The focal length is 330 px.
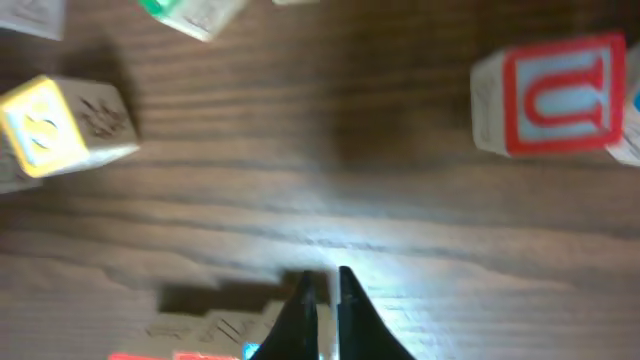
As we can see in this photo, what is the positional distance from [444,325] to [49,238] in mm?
197

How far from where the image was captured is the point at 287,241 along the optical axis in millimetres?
143

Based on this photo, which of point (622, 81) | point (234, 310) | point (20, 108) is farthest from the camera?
point (234, 310)

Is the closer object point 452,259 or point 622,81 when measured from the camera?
point 622,81

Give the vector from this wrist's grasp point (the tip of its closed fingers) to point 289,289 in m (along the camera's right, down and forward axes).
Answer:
(-0.012, 0.016, 0.053)

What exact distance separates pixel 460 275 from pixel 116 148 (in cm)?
15.1

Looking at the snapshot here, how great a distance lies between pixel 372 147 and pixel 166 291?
122 mm

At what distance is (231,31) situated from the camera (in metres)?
0.131

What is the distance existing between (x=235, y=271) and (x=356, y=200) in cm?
6.6

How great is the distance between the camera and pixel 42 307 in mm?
175

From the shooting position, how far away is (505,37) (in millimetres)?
115

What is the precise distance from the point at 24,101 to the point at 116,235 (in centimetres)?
7.0

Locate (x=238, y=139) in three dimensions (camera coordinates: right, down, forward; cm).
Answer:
(-3.4, -1.7, 13.9)

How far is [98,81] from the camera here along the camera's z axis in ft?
0.477

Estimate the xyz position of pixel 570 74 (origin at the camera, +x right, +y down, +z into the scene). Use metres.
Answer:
(0.069, -0.028, 0.087)

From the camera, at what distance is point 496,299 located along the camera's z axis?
0.132m

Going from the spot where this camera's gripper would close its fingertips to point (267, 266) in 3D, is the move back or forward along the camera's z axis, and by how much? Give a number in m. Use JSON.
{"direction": "forward", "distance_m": 0.052}

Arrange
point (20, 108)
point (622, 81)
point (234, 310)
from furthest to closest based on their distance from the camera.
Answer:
point (234, 310)
point (20, 108)
point (622, 81)

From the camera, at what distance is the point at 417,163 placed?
128 millimetres

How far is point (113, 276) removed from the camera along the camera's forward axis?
163 millimetres

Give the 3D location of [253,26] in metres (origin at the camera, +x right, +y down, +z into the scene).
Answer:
(-0.025, -0.061, 0.130)

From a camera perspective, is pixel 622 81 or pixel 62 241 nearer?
pixel 622 81

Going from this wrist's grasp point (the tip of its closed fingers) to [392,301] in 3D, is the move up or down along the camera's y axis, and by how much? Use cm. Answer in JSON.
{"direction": "down", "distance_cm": 1.8}

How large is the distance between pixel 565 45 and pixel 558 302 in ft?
0.325

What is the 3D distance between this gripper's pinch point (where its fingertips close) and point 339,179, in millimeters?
53

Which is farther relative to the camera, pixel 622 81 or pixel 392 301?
pixel 392 301

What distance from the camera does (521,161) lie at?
0.121m
